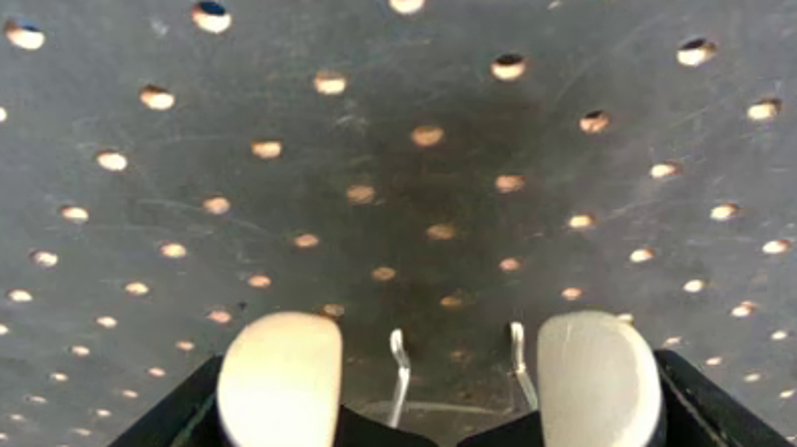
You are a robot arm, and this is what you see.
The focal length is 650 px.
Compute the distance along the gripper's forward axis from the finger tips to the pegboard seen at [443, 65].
1.7 cm.

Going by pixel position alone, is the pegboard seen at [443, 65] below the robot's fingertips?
No.

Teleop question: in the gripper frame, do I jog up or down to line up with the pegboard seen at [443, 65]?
Up.

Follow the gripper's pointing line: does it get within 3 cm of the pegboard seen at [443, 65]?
no

